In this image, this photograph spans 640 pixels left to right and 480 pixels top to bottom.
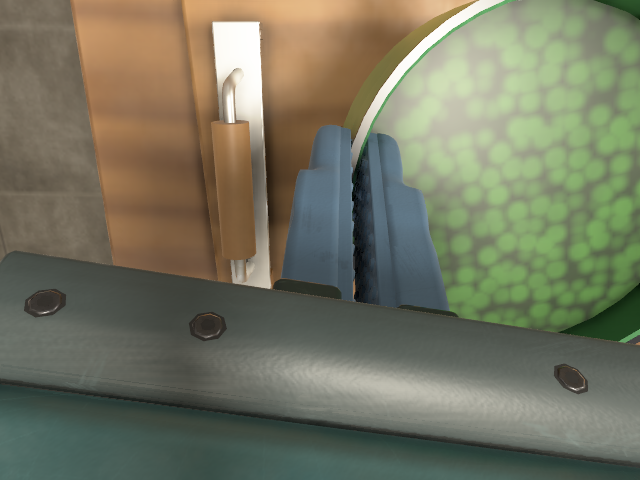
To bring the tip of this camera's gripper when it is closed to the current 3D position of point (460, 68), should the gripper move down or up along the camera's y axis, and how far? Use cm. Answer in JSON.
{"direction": "up", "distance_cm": 2.6}

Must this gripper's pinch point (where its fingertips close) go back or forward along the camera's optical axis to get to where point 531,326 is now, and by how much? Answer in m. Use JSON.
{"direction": "forward", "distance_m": 0.028}

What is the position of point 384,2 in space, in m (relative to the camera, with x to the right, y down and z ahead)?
(0.034, -0.124, 0.241)

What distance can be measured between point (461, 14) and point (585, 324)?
12.5 centimetres

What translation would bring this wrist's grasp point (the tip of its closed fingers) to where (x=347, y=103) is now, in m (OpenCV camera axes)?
(0.005, -0.050, 0.110)

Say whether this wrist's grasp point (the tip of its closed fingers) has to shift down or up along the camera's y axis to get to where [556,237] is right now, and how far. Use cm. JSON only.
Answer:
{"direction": "down", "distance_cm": 2.6}

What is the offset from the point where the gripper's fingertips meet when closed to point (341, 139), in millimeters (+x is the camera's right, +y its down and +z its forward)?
(-4, -3, -14)

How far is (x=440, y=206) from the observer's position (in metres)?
0.159

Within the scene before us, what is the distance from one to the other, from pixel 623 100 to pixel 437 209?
2.63 inches

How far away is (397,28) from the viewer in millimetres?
245

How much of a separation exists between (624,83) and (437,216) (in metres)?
0.071

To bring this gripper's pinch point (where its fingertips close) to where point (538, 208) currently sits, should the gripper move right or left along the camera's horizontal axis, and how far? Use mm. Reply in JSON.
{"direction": "right", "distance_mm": 65}

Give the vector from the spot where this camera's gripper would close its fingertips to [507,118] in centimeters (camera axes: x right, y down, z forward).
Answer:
(5.0, -1.2, -0.1)

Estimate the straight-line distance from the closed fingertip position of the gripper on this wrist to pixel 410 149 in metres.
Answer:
0.020

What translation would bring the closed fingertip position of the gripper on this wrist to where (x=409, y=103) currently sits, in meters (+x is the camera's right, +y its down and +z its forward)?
(0.018, -0.017, -0.003)

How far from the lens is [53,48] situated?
1.059 m

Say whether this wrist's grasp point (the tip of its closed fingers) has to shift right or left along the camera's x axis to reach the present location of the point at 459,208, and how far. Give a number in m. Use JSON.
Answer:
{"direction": "right", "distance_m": 0.038}

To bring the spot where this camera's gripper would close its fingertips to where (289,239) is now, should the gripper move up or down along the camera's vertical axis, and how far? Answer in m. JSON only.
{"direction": "down", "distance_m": 0.027}

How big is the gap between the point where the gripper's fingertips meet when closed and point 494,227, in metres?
0.057

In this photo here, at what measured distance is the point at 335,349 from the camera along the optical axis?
0.061m
